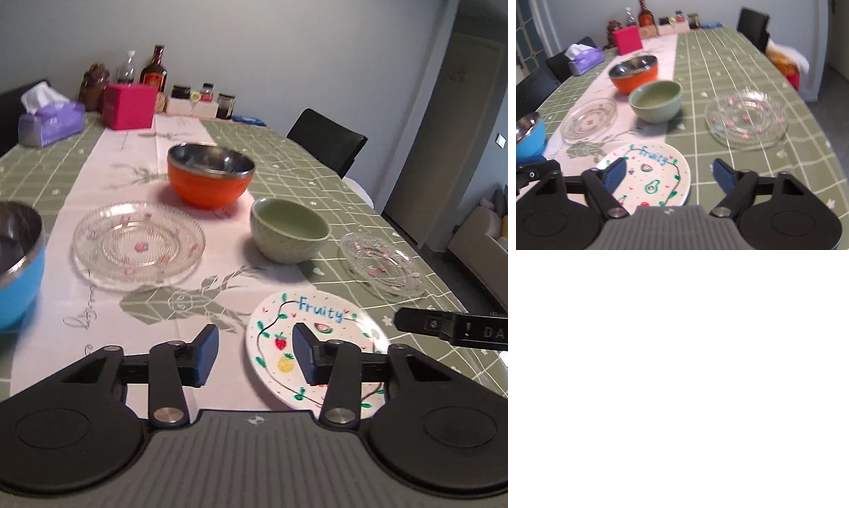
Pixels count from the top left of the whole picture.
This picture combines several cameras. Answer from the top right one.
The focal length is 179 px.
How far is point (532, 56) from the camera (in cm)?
137.3
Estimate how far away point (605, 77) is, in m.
0.605
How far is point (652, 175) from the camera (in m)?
0.241
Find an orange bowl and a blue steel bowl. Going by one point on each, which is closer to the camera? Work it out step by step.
Orange bowl: pixel (634, 75), depth: about 38.3 cm
Blue steel bowl: pixel (526, 139), depth: about 27.7 cm
Compare the depths: 27.7 < 38.3
Answer: blue steel bowl
